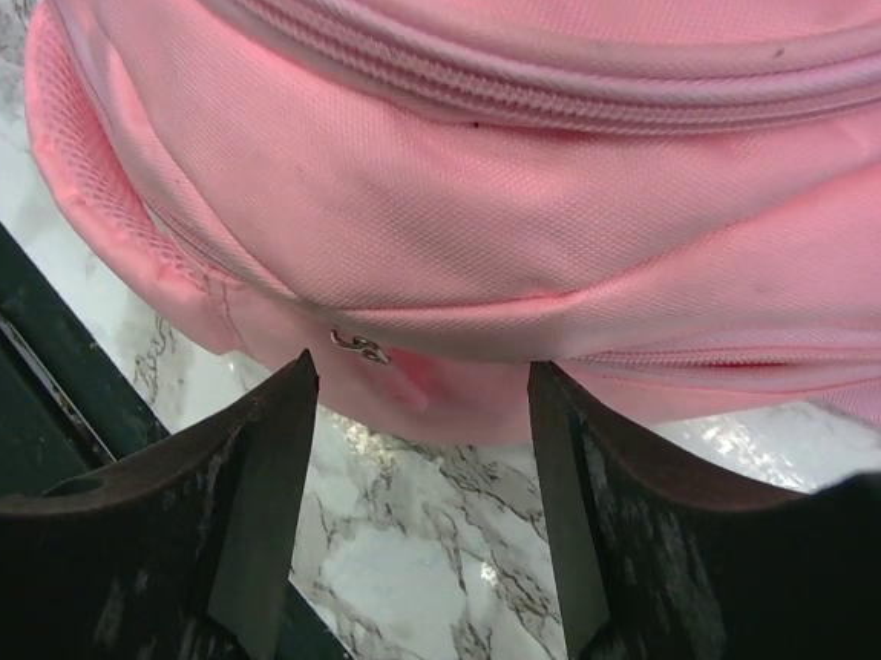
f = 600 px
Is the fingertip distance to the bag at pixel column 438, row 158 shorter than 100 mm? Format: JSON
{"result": true}

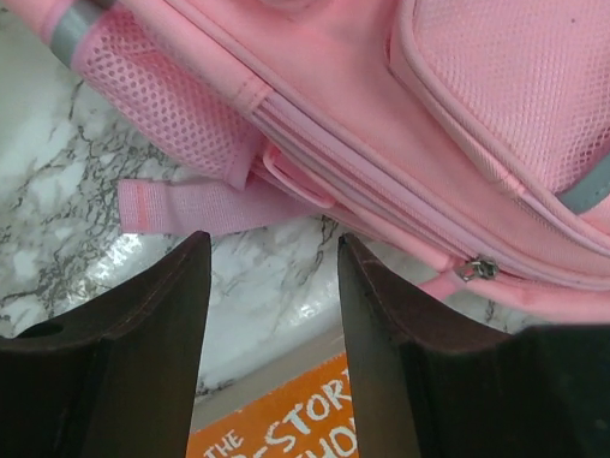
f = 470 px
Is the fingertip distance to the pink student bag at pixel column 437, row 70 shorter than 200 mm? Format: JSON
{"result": true}

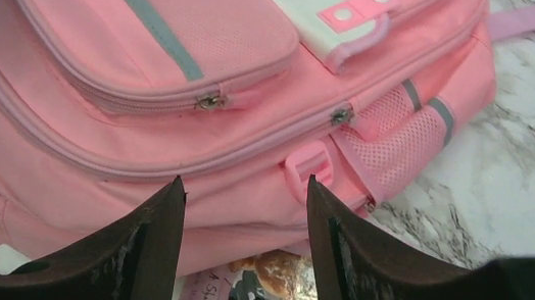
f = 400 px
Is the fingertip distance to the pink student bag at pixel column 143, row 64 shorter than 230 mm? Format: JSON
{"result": true}

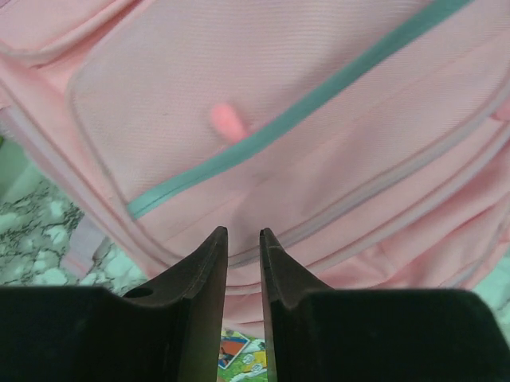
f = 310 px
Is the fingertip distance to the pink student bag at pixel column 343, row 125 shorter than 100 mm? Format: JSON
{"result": true}

